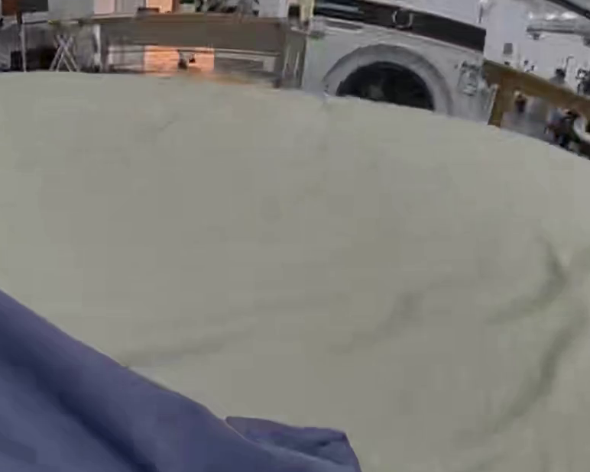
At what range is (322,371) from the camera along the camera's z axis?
183mm

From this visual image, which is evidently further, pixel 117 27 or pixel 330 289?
pixel 117 27

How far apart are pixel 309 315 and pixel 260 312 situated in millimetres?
25

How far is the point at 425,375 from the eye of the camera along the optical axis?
190 mm

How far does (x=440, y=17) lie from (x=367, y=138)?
103.3 cm

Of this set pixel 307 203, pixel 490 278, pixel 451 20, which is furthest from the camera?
pixel 451 20

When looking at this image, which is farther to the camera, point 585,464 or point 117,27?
point 117,27

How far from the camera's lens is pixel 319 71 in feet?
4.681

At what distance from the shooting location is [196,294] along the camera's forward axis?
0.712 feet

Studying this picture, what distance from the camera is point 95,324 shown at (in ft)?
0.606

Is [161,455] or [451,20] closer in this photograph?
[161,455]

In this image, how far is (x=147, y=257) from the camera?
0.239 m

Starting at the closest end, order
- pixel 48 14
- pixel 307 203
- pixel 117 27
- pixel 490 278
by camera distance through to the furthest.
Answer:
pixel 490 278 → pixel 307 203 → pixel 117 27 → pixel 48 14

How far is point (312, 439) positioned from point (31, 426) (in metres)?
0.094

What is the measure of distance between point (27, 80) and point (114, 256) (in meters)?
0.846

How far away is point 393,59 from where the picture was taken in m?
1.377

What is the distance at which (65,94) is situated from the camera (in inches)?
25.76

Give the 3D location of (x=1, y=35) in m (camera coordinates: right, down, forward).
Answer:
(-3.448, -2.691, 4.262)

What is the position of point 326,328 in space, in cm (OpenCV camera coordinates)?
(1.6, 4.4, 20.9)

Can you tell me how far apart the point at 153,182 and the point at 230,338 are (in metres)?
0.188

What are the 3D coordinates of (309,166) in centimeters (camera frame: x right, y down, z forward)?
(1.5, -6.6, 41.1)

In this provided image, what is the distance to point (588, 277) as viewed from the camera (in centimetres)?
31.0

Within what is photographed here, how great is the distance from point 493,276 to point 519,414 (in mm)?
126
